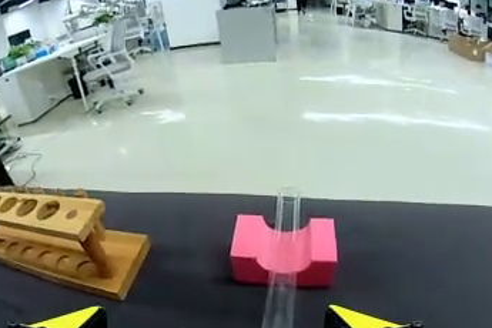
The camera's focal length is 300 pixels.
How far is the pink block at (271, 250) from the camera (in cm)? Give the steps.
True size ~ 7.7 cm
Edge pixels: (231, 249), (335, 253)
Size in the image = sqrt((335 - 231)**2 + (253 - 249)**2) = 104 px
Depth = focal length * true size / size in the image = 300 * 7.7 / 104 = 22.2 cm
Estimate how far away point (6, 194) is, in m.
0.23
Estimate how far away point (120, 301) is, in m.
0.24
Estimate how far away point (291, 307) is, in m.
0.21
